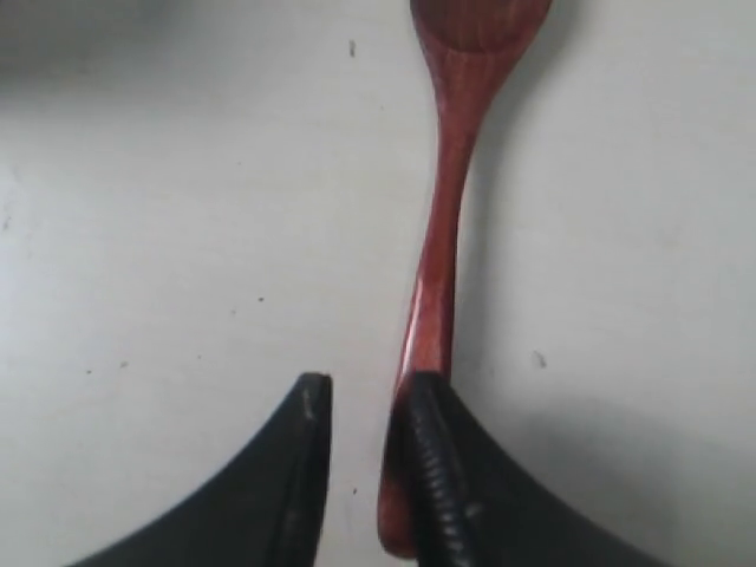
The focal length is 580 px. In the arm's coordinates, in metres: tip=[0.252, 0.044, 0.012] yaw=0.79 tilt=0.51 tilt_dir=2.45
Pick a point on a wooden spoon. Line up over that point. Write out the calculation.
Wooden spoon: pixel (443, 236)
Spot straight below the gripper: (377, 400)
Offset right in the image ~ 0.016 m
Offset up in the image ~ 0.042 m
Image right, in the arm's axes = (cos(yaw), sin(yaw)) = (cos(0.79), sin(0.79)) = (0.704, 0.710)
Image up, in the arm's axes = (-sin(yaw), cos(yaw)) = (-0.710, 0.704)
Move = offset right * image right + offset up * image up = 0.016 * (0.704, 0.710) + 0.042 * (-0.710, 0.704) = (-0.019, 0.041) m
New position = tip + move = (0.252, 0.044) + (-0.019, 0.041) = (0.233, 0.085) m
Distance to move = sqrt((-0.019)**2 + 0.041**2) = 0.045 m
Already lined up (within 0.02 m)? 0.045 >= 0.02, so no
